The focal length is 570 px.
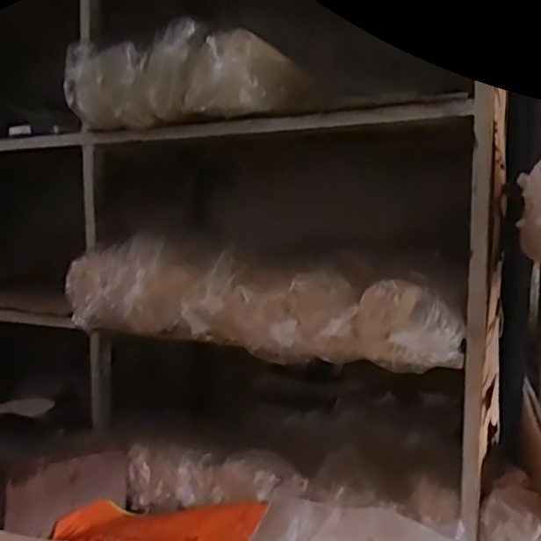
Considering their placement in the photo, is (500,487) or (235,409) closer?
(500,487)

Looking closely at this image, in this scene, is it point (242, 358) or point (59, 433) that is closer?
point (59, 433)

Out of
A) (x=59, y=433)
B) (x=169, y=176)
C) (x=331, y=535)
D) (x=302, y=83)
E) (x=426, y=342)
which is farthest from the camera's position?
(x=169, y=176)

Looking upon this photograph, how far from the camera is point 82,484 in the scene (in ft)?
3.295

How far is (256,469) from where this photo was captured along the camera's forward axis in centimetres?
102.9

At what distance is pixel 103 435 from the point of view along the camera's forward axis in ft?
3.971

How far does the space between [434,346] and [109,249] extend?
603mm

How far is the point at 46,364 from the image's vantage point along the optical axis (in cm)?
155.1

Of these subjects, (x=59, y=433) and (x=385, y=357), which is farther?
(x=59, y=433)

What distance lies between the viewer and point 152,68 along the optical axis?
0.987 meters

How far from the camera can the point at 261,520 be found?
3.035 feet

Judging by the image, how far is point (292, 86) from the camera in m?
0.982

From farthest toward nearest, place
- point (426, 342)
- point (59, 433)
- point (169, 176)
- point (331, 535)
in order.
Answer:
point (169, 176), point (59, 433), point (331, 535), point (426, 342)

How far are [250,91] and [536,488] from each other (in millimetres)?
769

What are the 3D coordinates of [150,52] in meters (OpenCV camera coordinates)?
(-0.210, -0.381, 0.995)

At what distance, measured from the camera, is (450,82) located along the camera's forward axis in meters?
1.171

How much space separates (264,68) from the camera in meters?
0.929

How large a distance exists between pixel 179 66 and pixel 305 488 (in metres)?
0.758

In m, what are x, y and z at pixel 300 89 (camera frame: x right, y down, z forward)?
(0.053, -0.319, 1.002)

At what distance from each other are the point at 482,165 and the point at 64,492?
0.860 metres

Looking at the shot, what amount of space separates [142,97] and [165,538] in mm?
745

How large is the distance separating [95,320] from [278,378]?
0.616 meters

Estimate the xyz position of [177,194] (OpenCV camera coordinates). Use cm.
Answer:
(-23.1, -18.9, 141.6)
